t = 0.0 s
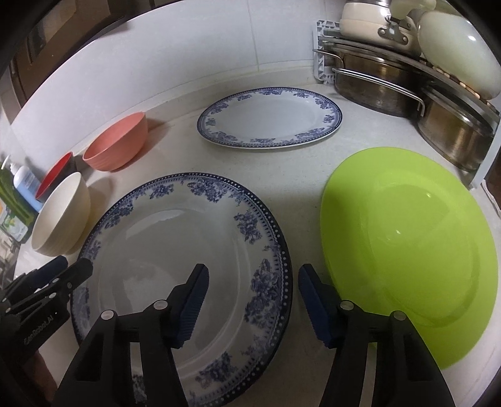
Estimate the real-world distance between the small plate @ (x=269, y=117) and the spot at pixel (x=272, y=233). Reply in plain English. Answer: A string stretched from the small plate @ (x=269, y=117) to the spot at pixel (x=272, y=233) would measure 0.205 m.
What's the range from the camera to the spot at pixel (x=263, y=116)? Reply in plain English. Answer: The spot at pixel (x=263, y=116) sits 0.268 m from the camera.
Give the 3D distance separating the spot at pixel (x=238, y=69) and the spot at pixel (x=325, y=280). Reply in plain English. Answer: Between the spot at pixel (x=238, y=69) and the spot at pixel (x=325, y=280), the distance is 0.392 m.
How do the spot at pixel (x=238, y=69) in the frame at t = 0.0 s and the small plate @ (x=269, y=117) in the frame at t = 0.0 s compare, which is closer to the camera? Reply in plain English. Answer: Depth-wise, of the spot at pixel (x=238, y=69) in the frame at t = 0.0 s and the small plate @ (x=269, y=117) in the frame at t = 0.0 s, the nearer is the small plate @ (x=269, y=117) in the frame at t = 0.0 s.
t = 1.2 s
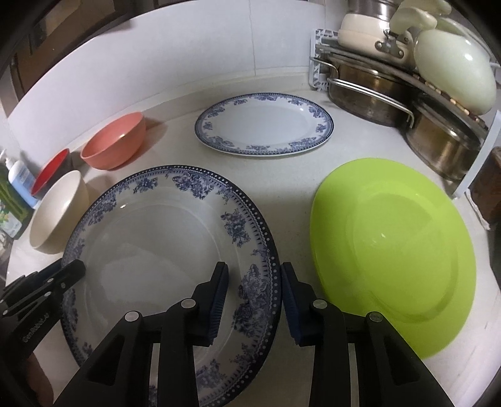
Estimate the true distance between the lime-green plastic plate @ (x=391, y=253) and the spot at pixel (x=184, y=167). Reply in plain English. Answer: The lime-green plastic plate @ (x=391, y=253) and the spot at pixel (x=184, y=167) are 0.203 m apart.
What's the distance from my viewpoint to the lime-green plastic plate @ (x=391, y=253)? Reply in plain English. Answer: In this image, the depth of the lime-green plastic plate @ (x=391, y=253) is roughly 0.141 m.
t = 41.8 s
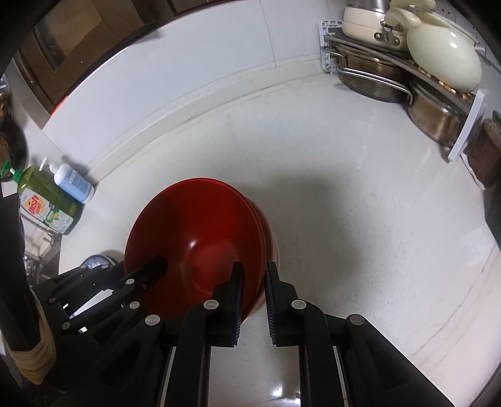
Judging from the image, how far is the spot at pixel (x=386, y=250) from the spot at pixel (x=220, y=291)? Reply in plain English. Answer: The estimated distance from the spot at pixel (x=220, y=291) to the spot at pixel (x=386, y=250) is 0.194 m.
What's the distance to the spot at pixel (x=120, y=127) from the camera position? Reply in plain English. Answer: The camera sees the spot at pixel (x=120, y=127) at a depth of 0.342 m.
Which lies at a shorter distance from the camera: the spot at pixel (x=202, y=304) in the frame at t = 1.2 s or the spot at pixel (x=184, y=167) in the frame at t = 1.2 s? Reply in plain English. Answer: Between the spot at pixel (x=184, y=167) in the frame at t = 1.2 s and the spot at pixel (x=202, y=304) in the frame at t = 1.2 s, the nearer to the camera turns out to be the spot at pixel (x=202, y=304) in the frame at t = 1.2 s.
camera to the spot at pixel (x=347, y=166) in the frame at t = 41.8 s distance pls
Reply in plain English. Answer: The spot at pixel (x=347, y=166) in the frame at t = 41.8 s sits 0.247 m from the camera.
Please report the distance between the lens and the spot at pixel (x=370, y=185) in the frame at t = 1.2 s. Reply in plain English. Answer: The spot at pixel (x=370, y=185) in the frame at t = 1.2 s is at a depth of 0.180 m.
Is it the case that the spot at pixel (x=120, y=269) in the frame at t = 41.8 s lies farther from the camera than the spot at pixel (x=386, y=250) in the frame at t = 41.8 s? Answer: No.
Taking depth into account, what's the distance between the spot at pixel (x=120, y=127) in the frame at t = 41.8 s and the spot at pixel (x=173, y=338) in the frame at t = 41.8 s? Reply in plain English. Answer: Taking depth into account, the spot at pixel (x=120, y=127) in the frame at t = 41.8 s and the spot at pixel (x=173, y=338) in the frame at t = 41.8 s are 0.474 m apart.
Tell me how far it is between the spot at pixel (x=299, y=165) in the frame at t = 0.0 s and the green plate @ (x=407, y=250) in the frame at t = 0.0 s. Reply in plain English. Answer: The segment joining the spot at pixel (x=299, y=165) in the frame at t = 0.0 s and the green plate @ (x=407, y=250) in the frame at t = 0.0 s has a length of 0.133 m.
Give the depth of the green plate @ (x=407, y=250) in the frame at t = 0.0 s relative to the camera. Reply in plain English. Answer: Relative to the camera, the green plate @ (x=407, y=250) in the frame at t = 0.0 s sits at a depth of 0.117 m.
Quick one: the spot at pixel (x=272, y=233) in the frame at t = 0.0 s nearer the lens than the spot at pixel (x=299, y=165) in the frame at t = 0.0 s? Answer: Yes.
